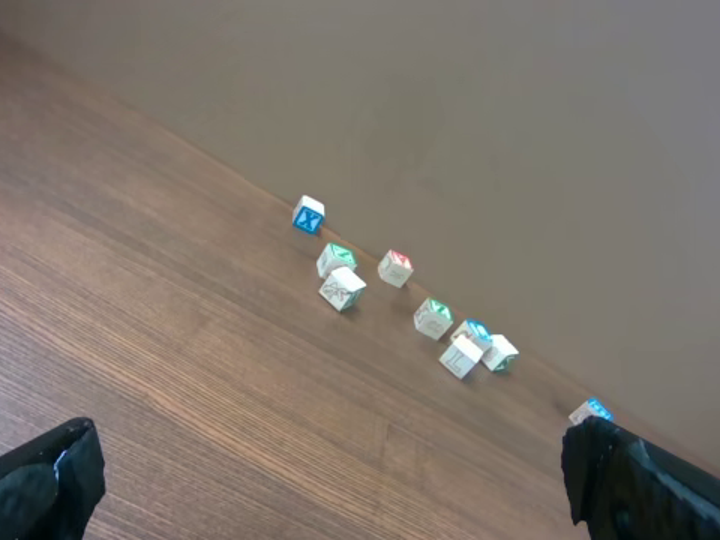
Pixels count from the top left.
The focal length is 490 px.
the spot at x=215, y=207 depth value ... 51.8 centimeters.
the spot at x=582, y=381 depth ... 68.8 centimeters.
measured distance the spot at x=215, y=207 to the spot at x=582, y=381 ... 54.4 centimeters.
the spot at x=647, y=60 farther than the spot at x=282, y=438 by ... 19.4 centimeters.
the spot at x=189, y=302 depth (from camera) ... 37.6 centimeters.
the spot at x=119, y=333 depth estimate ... 31.2 centimeters.
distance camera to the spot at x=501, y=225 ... 61.0 centimeters.
